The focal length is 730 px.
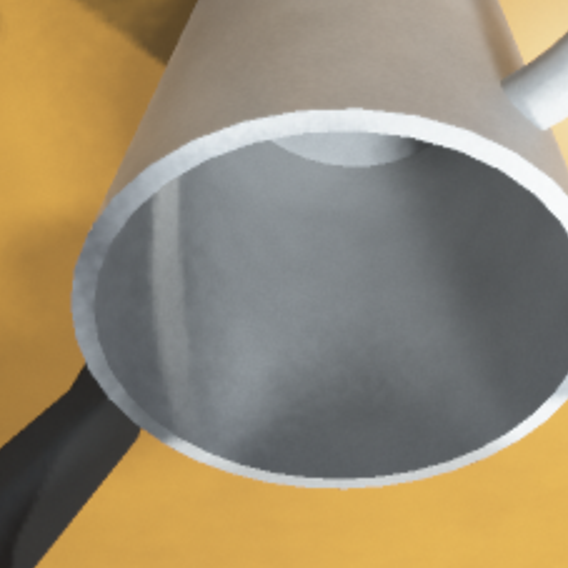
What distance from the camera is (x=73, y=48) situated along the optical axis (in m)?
0.20

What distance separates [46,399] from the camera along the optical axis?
298mm

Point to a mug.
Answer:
(356, 238)

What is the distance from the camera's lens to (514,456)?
1.016 feet

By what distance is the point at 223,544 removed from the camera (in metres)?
0.36
